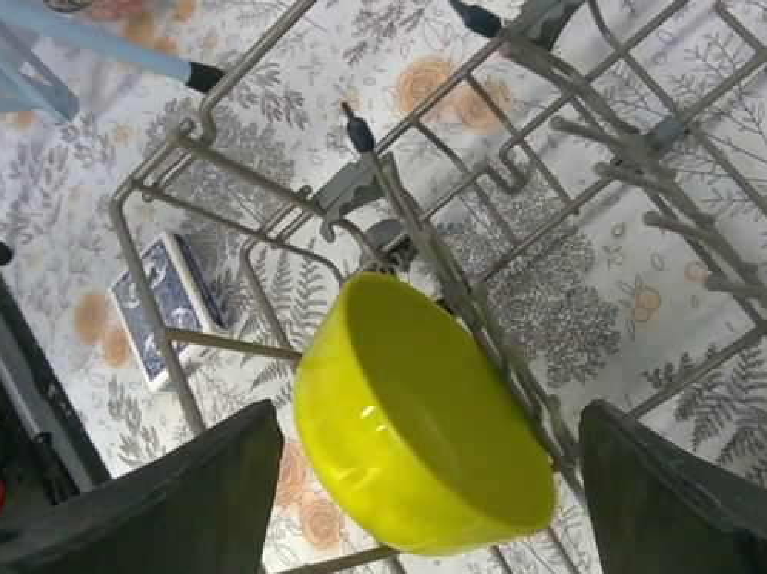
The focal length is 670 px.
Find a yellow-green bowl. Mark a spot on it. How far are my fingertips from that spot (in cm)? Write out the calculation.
Where the fingertips would meet: at (427, 409), depth ≈ 14.9 cm
Yellow-green bowl: at (422, 465), depth ≈ 19.2 cm
Forward = object depth - fingertip depth = 19.2 - 14.9 = 4.3 cm
Right of the fingertips ≈ -0.2 cm
Down from the fingertips ≈ 2.1 cm
Total distance = √(forward² + right² + down²) = √(4.3² + (-0.2)² + 2.1²) = 4.8 cm
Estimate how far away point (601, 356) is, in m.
0.32
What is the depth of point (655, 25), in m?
0.29
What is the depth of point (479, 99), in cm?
36.5
